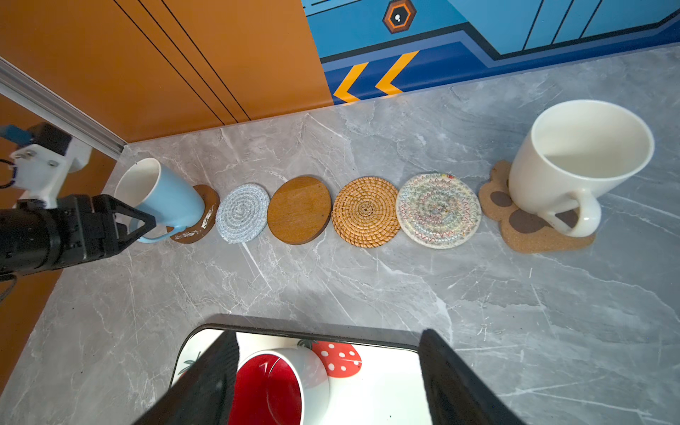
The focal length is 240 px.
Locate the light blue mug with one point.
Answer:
(165, 198)

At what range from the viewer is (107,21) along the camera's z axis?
38.6 cm

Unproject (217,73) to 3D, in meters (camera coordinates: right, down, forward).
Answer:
(-0.217, -0.236, 0.456)

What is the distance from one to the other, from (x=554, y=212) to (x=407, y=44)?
0.30 metres

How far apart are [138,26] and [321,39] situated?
11.82 inches

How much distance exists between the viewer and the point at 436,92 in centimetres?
41.4

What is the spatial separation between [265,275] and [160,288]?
201 millimetres

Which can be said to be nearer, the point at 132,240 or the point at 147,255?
the point at 132,240

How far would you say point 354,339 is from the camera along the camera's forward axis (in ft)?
0.91

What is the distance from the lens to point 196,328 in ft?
1.11

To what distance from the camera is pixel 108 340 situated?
1.303ft

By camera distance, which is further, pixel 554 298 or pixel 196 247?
pixel 196 247

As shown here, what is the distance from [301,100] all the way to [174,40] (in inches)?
9.10

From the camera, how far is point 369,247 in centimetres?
33.0

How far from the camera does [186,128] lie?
59.4 centimetres

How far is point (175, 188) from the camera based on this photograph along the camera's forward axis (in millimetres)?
371

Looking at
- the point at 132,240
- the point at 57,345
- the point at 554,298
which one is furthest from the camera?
the point at 57,345

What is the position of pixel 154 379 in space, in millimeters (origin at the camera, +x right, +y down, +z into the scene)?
(-257, 238, 347)
